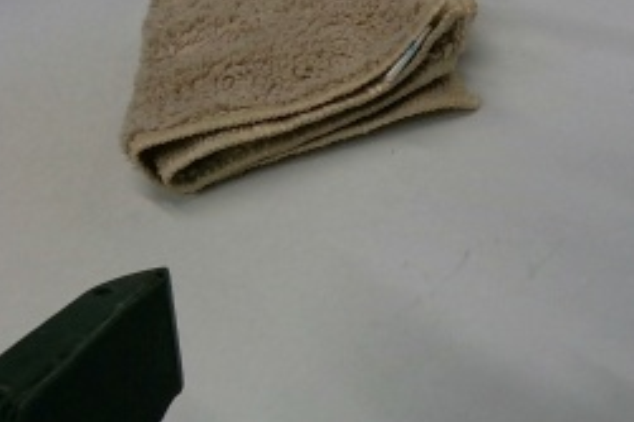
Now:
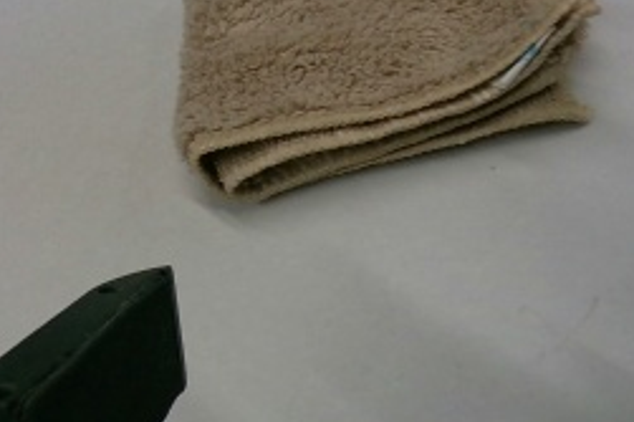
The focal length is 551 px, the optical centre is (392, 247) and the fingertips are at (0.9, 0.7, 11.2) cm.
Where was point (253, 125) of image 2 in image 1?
[183, 125]
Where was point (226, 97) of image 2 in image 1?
[165, 104]
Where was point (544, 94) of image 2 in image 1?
[435, 86]
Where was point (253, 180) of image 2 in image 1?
[188, 173]
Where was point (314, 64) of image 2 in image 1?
[241, 74]
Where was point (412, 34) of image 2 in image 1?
[326, 44]
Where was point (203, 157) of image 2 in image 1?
[141, 154]
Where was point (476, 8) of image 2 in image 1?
[381, 20]
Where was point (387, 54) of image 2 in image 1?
[302, 61]
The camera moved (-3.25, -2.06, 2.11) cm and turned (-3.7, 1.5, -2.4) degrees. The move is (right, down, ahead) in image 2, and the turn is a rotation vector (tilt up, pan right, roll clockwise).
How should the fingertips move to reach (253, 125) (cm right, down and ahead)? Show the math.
Same point in image 1: (183, 125)
Lens distortion: small
Without the rotation = (183, 125) rotated by (3.7, -1.5, 2.4) degrees = (169, 76)
Disparity in x = 169 - 253 = -84 px
Pixels from centre = 169 - 392 = -223 px
Depth = (focal length · move right - pixels from centre · move ahead) / disparity = (551 · (-3.25) - (-223) · 2.11) / (-84) = (-1790.75 - (-470.53)) / (-84) = -1320.22 / (-84) = 15.7 cm
Right of the camera = (x - centre x) · depth / focal length = (253 - 392) · 15.7 / 551 = -4.0 cm
Down from the camera = (y - centre y) · depth / focal length = (125 - 247) · 15.7 / 551 = -3.5 cm
From the fingertips = (right, down, depth) - fingertips = (-4.0, -3.5, 15.7) - (0.9, 0.7, 11.2) = (-4.9, -4.2, 4.5) cm
If I closed now, would that point be between the fingertips? no
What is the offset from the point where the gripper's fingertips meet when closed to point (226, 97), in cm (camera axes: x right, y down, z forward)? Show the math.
Same point in image 1: (165, 104)
Lens distortion: small
Without the rotation = (165, 104) rotated by (3.7, -1.5, 2.4) degrees = (150, 53)
Disparity in x = 150 - 226 = -76 px
Pixels from centre = 150 - 392 = -242 px
Depth = (focal length · move right - pixels from centre · move ahead) / disparity = (551 · (-3.25) - (-242) · 2.11) / (-76) = (-1790.75 - (-510.62)) / (-76) = -1280.13 / (-76) = 16.8 cm
Right of the camera = (x - centre x) · depth / focal length = (226 - 392) · 16.8 / 551 = -5.1 cm
Down from the camera = (y - centre y) · depth / focal length = (97 - 247) · 16.8 / 551 = -4.6 cm
From the fingertips = (right, down, depth) - fingertips = (-5.1, -4.6, 16.8) - (0.9, 0.7, 11.2) = (-6.0, -5.3, 5.6) cm
If I closed now, would that point be between the fingertips? no
